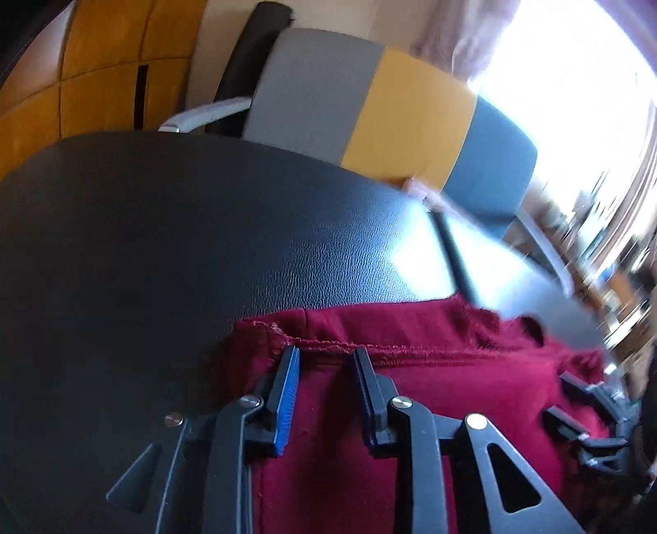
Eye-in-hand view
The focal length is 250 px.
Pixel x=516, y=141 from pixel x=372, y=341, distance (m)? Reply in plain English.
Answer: 1.08 meters
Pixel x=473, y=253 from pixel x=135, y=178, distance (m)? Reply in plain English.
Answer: 0.45 meters
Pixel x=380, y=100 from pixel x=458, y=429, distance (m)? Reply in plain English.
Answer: 0.90 meters
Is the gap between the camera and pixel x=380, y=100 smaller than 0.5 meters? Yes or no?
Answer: no
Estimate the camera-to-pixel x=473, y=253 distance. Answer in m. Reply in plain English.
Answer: Roughly 0.32 meters from the viewpoint.
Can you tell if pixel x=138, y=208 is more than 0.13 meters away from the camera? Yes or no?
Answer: yes
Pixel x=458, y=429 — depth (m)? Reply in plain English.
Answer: Approximately 0.07 meters.
